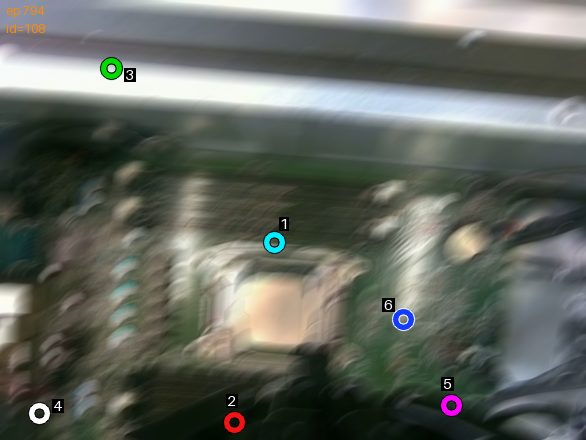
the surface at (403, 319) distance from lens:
22.7 cm
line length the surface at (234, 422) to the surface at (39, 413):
20.1 cm
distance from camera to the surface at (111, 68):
7.2 cm
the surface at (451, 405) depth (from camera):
10.3 cm
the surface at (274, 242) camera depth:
22.3 cm
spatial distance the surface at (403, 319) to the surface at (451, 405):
12.7 cm
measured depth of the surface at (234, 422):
10.0 cm
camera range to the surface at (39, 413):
22.5 cm
